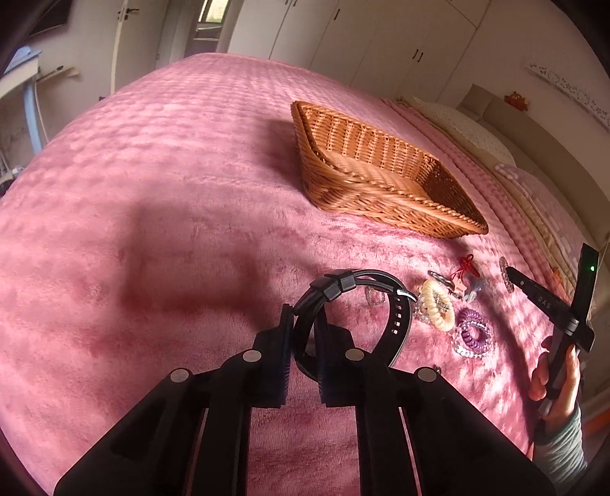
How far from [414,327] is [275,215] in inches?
6.21

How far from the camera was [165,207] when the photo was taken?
0.548ft

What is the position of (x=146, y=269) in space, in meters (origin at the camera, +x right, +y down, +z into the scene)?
(-0.105, 0.011, 0.131)

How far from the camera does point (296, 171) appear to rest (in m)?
0.261

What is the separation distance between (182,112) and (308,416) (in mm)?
402

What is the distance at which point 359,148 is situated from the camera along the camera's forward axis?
1.083ft

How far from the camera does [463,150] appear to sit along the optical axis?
2.990ft

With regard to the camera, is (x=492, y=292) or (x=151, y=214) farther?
(x=492, y=292)

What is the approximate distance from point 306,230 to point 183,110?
11.64 inches

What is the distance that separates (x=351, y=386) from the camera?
66 millimetres

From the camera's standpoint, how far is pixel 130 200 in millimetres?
157

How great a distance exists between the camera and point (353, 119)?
305 mm

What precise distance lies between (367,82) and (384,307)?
2.288 metres

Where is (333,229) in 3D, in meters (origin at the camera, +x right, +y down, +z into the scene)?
(0.027, -0.022, 0.222)

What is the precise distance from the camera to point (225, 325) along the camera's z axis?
0.131 m

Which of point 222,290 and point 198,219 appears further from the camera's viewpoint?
point 198,219

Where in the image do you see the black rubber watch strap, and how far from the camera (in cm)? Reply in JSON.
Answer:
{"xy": [396, 324], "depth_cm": 13.6}

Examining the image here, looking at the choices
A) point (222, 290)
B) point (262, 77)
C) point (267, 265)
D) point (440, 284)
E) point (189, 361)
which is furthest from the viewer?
point (262, 77)
